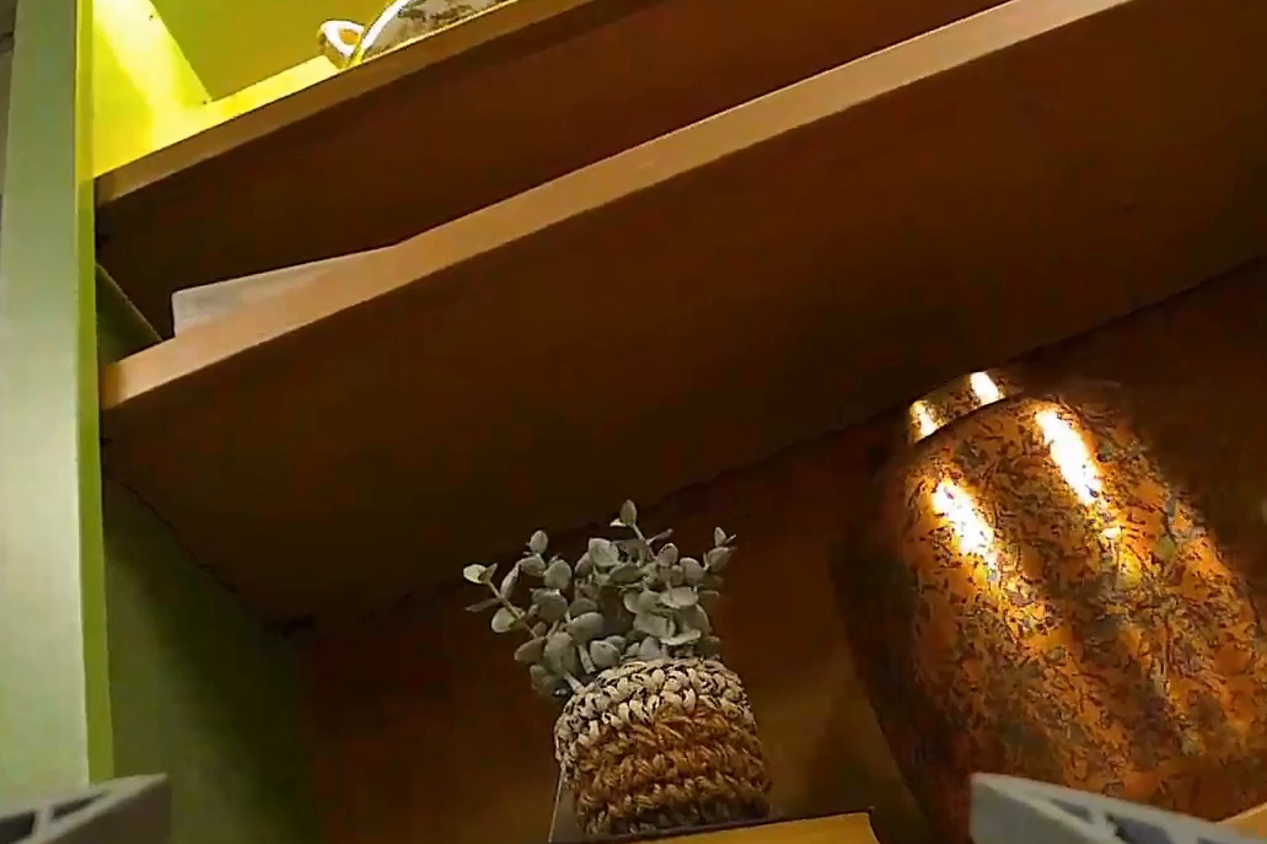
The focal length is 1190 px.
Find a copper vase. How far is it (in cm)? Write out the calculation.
Location: (1075, 609)
Opposite edges: (901, 767), (1207, 521)
Size in pixels = √((1207 - 901)² + (767 - 521)²) = 393 px
Real size ≈ 17.7 cm
Depth = focal length × real size / size in pixels = 1190 × 17.7 / 393 = 53.6 cm
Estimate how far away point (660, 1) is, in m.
0.654
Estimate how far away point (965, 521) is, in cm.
54.7
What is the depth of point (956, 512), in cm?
55.1
